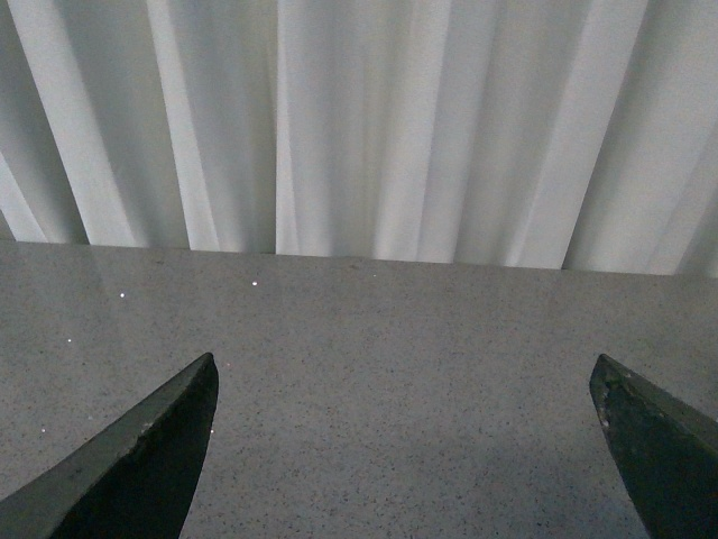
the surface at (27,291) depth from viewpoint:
0.592 metres
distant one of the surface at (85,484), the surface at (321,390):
the surface at (321,390)
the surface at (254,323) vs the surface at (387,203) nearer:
the surface at (254,323)
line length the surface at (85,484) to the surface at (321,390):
0.400 metres
